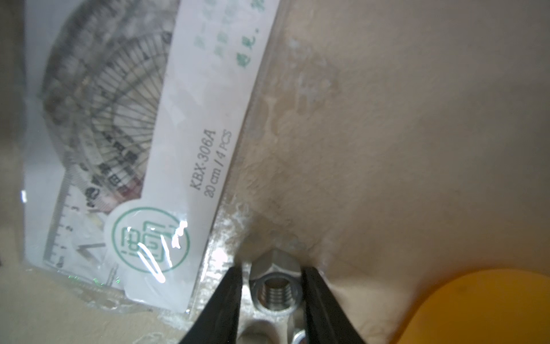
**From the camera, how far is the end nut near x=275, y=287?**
3.5 in

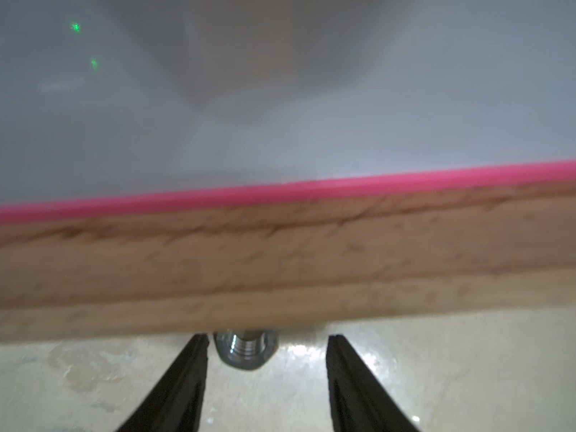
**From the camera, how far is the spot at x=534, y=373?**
4.4 in

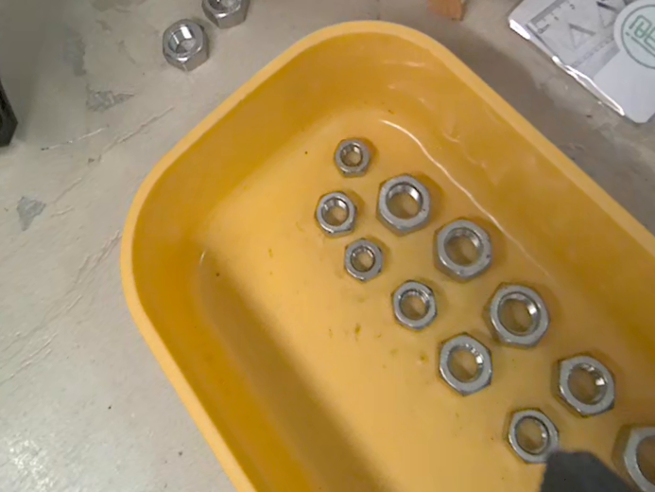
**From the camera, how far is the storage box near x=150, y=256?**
10.9 in

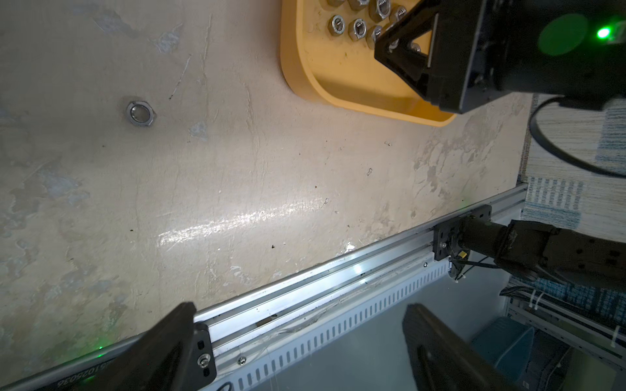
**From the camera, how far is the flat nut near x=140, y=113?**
7.1 in

